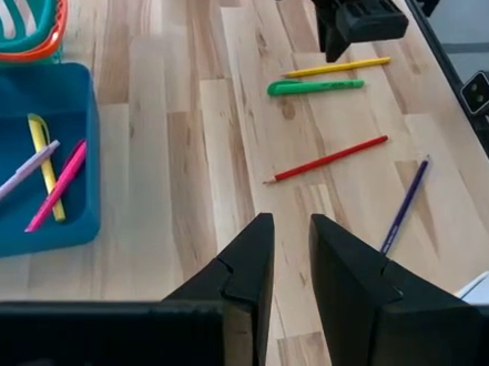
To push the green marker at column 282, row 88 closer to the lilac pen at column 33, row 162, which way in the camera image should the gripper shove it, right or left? Left.
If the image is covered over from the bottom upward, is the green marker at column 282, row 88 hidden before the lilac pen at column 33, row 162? No.
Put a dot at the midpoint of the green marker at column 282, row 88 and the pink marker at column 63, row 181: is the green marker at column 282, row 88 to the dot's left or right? Right.
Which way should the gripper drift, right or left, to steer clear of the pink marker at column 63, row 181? Right.
